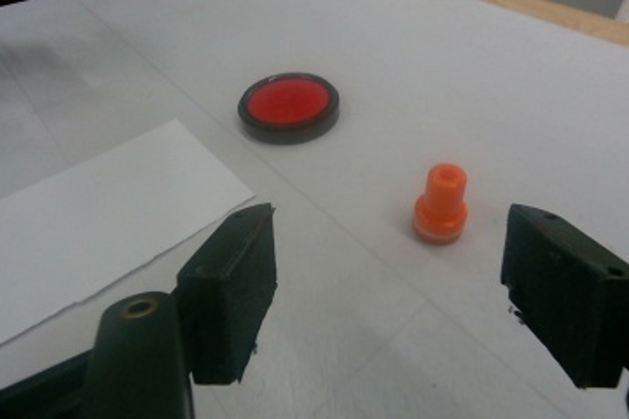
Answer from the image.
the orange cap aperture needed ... 0.9 inches
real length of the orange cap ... 1.6 inches
